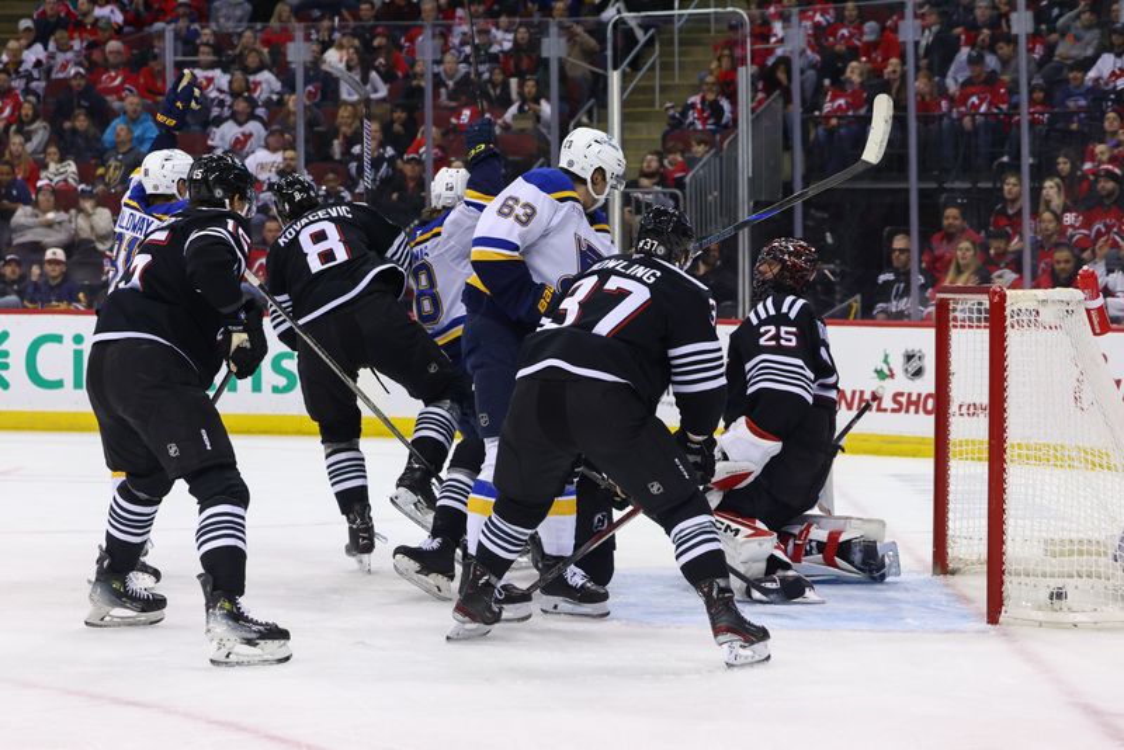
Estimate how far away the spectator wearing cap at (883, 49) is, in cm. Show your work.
Edge pixels: (879, 23), (879, 73)
Physical size ~ 27.3 cm
Apparent size = 73 - 23 = 50 px
Focal length ~ 3190 px
Distance = focal length * physical size / apparent size = 3190 * 27.3 / 50 = 1741.7 cm
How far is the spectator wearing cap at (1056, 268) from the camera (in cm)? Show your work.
Edge pixels: (1068, 244), (1043, 288)
Physical size ~ 25.5 cm
Apparent size = sqrt((1068 - 1043)**2 + (288 - 244)**2) = 51 px
Distance = focal length * physical size / apparent size = 3190 * 25.5 / 51 = 1595.0 cm
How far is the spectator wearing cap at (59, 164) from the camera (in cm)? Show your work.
Edge pixels: (54, 143), (54, 186)
Physical size ~ 26.3 cm
Apparent size = 186 - 143 = 43 px
Distance = focal length * physical size / apparent size = 3190 * 26.3 / 43 = 1951.1 cm
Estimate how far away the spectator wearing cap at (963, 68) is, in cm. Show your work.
Edge pixels: (944, 82), (997, 57)
Physical size ~ 31.0 cm
Apparent size = sqrt((997 - 944)**2 + (82 - 57)**2) = 59 px
Distance = focal length * physical size / apparent size = 3190 * 31.0 / 59 = 1676.1 cm
